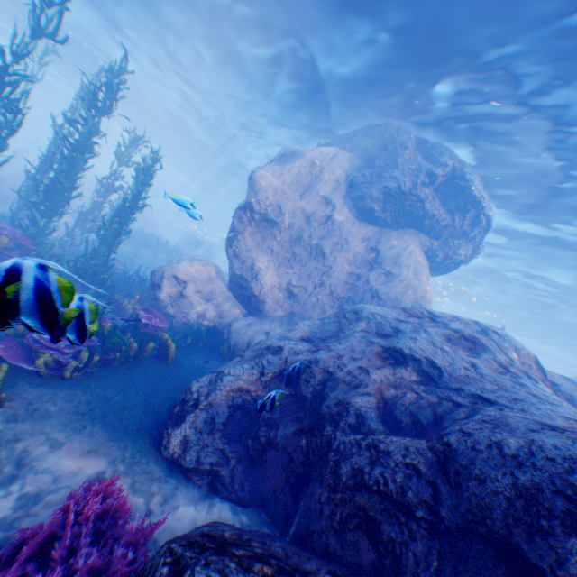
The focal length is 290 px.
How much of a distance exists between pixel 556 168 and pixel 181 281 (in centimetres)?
1455

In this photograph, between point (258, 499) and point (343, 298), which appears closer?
point (258, 499)

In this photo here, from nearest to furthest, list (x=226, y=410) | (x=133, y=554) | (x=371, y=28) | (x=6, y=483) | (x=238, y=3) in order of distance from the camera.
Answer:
(x=133, y=554)
(x=6, y=483)
(x=226, y=410)
(x=371, y=28)
(x=238, y=3)

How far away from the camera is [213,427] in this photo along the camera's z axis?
4777 mm

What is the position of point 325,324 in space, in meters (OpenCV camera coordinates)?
(1.01, 0.99, 7.99)

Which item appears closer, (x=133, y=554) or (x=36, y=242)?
(x=133, y=554)

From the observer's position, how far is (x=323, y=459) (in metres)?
4.02

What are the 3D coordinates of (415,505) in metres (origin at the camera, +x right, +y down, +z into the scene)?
(1.36, 2.33, 3.09)

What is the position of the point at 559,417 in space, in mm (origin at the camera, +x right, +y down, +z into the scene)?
(3652, 1744, 3889)

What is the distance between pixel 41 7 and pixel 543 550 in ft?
45.6

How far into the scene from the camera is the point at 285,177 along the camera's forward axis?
38.2 ft

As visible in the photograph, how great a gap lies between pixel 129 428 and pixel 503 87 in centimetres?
1344

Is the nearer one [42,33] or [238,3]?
[42,33]

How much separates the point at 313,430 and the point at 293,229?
855 centimetres

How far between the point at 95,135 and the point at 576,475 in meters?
12.7

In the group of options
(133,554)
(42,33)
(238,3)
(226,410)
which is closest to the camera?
(133,554)

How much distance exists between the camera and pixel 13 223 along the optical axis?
904 centimetres

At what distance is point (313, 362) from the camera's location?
5781 millimetres

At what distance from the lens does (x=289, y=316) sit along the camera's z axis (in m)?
10.7

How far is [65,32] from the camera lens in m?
21.4

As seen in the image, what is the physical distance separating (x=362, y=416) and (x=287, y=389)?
4.99 ft

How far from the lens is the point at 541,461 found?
2891 millimetres

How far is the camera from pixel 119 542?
8.02 ft
